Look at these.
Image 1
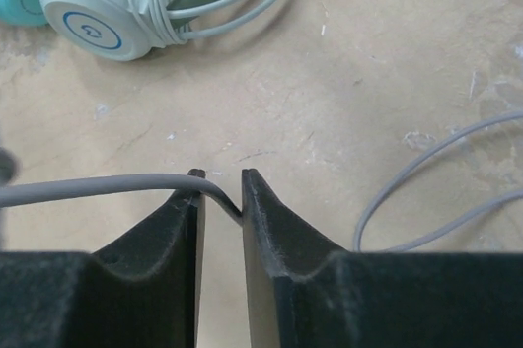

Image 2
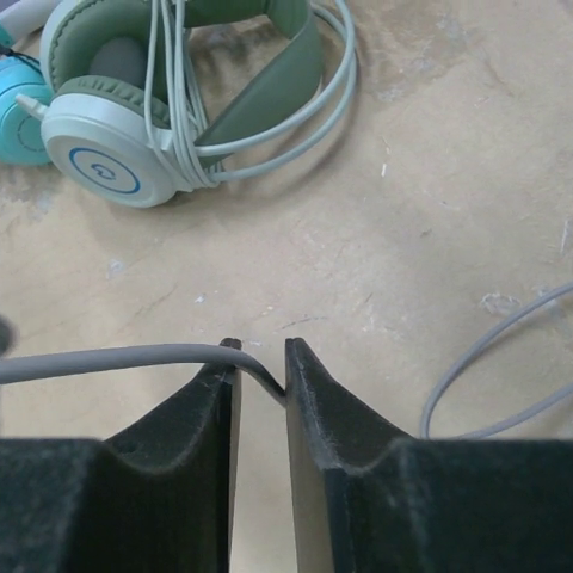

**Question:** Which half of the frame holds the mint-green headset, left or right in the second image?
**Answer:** Left.

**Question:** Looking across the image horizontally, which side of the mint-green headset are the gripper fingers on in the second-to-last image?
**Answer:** Right.

